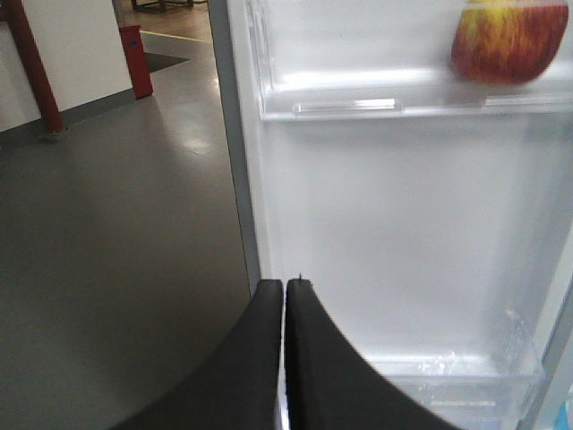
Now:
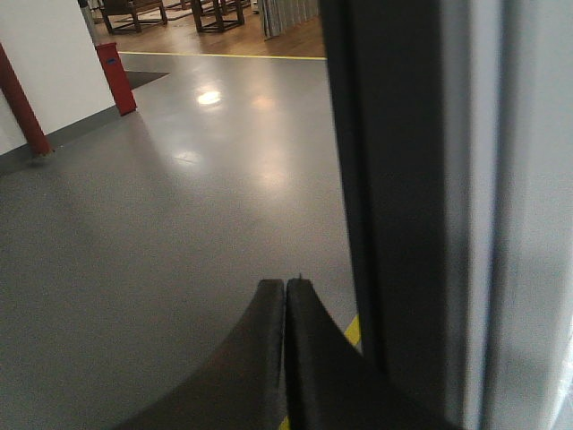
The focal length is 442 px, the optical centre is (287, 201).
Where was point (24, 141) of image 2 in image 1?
[39, 116]
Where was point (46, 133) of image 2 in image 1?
[60, 109]
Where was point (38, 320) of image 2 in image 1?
[36, 299]
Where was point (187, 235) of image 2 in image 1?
[189, 230]
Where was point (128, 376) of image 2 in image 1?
[118, 366]
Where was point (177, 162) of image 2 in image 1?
[188, 154]
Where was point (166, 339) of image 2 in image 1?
[159, 334]
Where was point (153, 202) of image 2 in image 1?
[159, 192]
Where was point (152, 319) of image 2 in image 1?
[147, 312]
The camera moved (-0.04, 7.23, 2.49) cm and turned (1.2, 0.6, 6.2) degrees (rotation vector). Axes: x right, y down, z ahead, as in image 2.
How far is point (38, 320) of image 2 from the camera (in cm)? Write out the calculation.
In image 1: (36, 299)
Lens distortion: small
Without the rotation = (36, 299) rotated by (-1.2, -0.6, -6.2) degrees = (41, 337)
Shift in y = 337 - 320 = 17 px
Pixels from centre = 337 - 201 = 136 px
Depth = (focal length × move down - pixels from centre × move ahead) / shift = (442 × 7.23 - 136 × 2.49) / 17 = (3195.66 - 338.64) / 17 = 2857.02 / 17 = 168.1 cm
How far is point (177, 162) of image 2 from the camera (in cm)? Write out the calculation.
In image 1: (188, 154)
Lens distortion: small
Without the rotation = (188, 154) rotated by (-1.2, -0.6, -6.2) degrees = (179, 174)
Shift in y = 174 - 162 = 12 px
Pixels from centre = 174 - 201 = -27 px
Depth = (focal length × move down - pixels from centre × move ahead) / shift = (442 × 7.23 - (-27) × 2.49) / 12 = (3195.66 - (-67.23)) / 12 = 3262.89 / 12 = 271.9 cm
